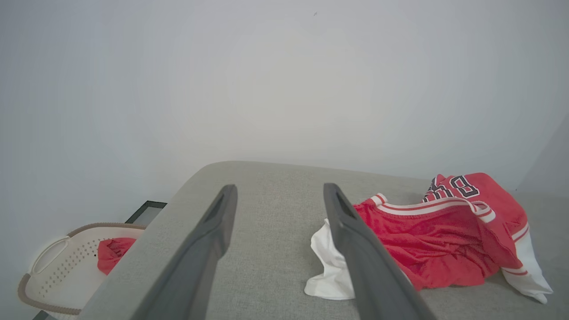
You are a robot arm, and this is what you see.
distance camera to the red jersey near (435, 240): 11.0 inches.
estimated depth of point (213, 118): 27.3 inches.
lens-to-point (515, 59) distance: 21.2 inches.
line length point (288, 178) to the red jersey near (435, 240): 10.9 inches.
